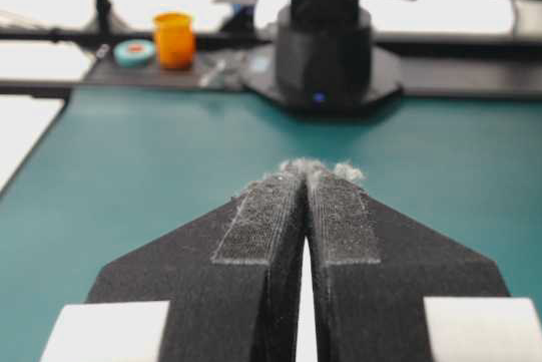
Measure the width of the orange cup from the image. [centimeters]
The estimated width of the orange cup is 4.9cm.
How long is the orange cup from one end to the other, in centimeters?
Judging from the image, the orange cup is about 7.8cm long.
